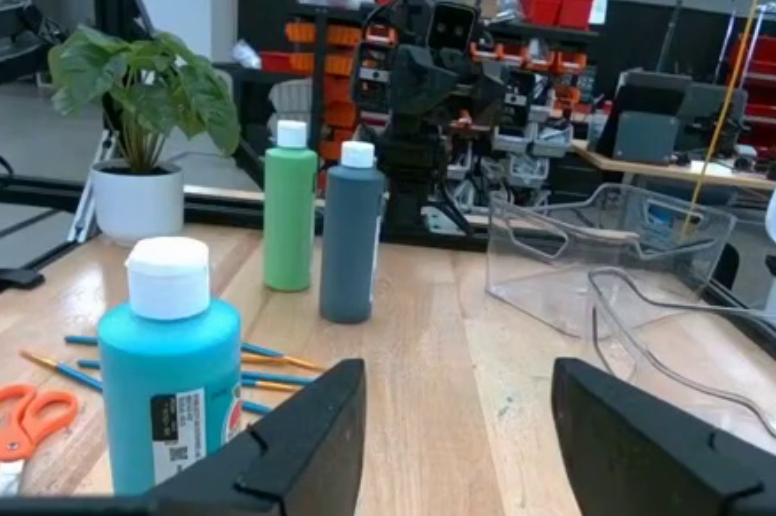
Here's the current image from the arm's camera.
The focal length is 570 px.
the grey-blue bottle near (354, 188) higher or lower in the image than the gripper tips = higher
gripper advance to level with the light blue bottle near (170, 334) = 0.081 m
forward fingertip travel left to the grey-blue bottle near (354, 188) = 0.377 m
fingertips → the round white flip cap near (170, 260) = 0.128 m
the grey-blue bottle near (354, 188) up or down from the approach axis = down
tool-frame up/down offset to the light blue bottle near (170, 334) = 0.030 m down
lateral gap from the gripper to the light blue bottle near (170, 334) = 0.091 m to the left
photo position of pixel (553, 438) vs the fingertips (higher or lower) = lower
